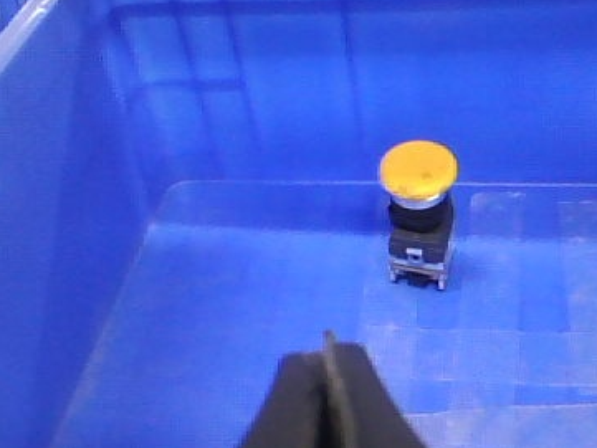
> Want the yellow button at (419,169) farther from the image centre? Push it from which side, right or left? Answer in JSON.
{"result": "left"}
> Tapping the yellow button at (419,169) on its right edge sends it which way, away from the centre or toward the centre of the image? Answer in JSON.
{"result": "toward the centre"}
